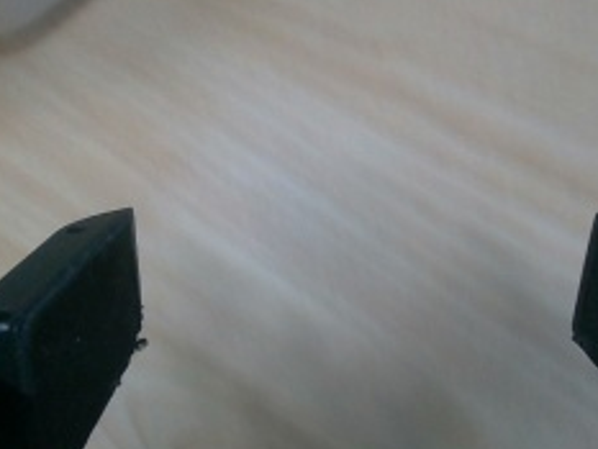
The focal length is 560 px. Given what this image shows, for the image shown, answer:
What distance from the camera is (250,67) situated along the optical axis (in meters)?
0.182

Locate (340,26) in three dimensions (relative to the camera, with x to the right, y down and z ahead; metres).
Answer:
(0.014, -0.068, 0.190)

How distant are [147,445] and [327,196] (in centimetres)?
7.7

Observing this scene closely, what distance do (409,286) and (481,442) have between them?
3.9 centimetres

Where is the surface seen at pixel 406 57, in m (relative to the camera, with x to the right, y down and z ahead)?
(0.035, -0.055, 0.182)

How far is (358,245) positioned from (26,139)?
0.346ft

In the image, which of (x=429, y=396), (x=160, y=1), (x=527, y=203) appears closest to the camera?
(x=429, y=396)

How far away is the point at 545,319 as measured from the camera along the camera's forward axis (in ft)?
0.446

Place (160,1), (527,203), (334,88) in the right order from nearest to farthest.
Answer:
1. (527,203)
2. (334,88)
3. (160,1)

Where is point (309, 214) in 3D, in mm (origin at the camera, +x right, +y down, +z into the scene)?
(3, -3, 153)

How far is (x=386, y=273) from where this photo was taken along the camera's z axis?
143 millimetres

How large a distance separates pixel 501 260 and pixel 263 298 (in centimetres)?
6.2

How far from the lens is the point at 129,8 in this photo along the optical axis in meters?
0.199

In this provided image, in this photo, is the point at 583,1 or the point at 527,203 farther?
the point at 583,1

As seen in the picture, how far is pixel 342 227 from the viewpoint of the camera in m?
0.151

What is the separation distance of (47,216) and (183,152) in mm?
42

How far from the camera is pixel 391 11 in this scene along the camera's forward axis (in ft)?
0.635

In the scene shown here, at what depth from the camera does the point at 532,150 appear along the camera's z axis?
0.162 meters

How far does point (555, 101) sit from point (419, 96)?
0.042 m

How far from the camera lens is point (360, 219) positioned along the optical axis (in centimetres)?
15.1

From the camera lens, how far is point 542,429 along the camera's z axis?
12.3 cm

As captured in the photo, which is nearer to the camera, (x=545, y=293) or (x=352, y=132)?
(x=545, y=293)

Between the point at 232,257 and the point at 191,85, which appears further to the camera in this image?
the point at 191,85
